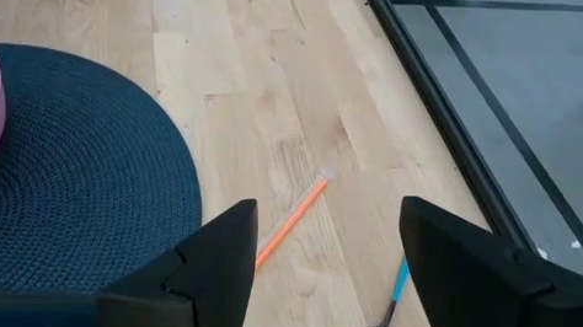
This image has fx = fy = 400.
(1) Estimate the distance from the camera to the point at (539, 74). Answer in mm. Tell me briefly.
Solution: About 2106 mm from the camera.
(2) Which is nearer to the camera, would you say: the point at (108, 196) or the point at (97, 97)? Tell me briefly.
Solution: The point at (108, 196) is closer.
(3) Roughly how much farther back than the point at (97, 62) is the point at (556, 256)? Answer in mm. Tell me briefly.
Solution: It's 1063 mm deeper.
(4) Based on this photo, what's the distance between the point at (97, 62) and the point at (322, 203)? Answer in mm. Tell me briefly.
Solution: I get 277 mm.
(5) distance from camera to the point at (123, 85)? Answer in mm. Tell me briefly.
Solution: About 397 mm from the camera.
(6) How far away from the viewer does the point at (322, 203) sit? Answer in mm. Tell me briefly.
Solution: 371 mm.
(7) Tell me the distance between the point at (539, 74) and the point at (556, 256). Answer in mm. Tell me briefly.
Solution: About 1099 mm apart.
